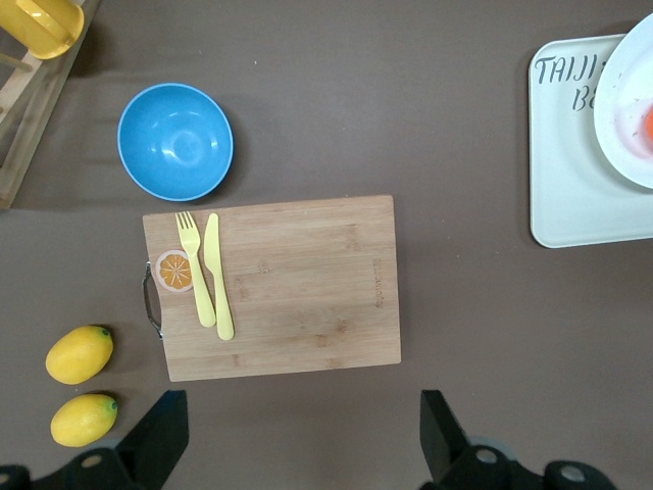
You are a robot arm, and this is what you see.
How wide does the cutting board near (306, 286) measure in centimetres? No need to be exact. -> 32 centimetres
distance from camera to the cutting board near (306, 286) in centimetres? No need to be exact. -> 54 centimetres
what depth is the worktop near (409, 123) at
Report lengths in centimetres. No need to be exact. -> 52 centimetres
